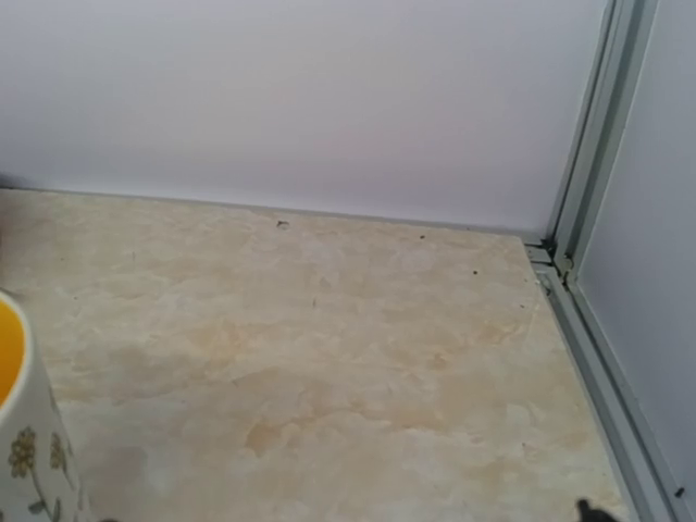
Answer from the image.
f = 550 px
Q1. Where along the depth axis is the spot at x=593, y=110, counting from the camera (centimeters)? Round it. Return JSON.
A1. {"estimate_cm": 44}

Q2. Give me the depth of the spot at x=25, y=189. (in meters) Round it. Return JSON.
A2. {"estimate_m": 0.47}

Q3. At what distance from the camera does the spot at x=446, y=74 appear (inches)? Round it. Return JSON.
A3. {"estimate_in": 17}

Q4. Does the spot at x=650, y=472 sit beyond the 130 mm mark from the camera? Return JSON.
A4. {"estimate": true}

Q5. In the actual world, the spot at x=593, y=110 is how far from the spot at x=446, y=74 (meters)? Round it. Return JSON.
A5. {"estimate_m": 0.13}

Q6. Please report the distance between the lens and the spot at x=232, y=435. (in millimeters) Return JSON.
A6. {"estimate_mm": 261}

